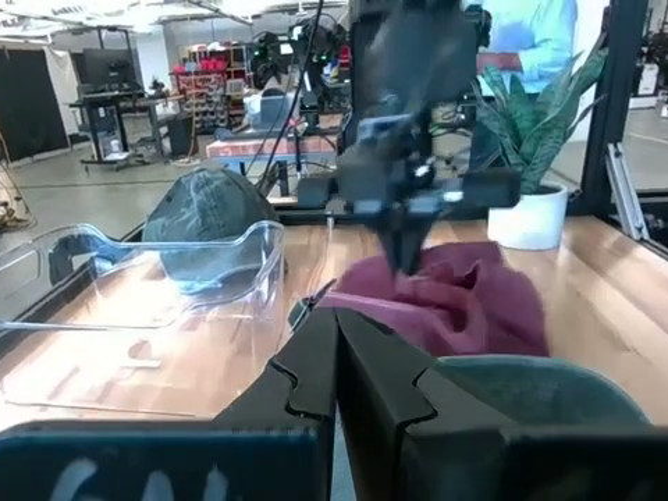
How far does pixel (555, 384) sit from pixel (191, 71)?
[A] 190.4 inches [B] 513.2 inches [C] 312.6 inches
[A] 190.4 inches
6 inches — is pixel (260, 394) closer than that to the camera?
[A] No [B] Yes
[B] Yes
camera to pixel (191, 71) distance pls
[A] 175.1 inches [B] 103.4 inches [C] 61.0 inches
[A] 175.1 inches
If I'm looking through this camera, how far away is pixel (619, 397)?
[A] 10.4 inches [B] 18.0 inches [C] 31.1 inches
[A] 10.4 inches
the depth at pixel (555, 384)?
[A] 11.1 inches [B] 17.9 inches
[A] 11.1 inches
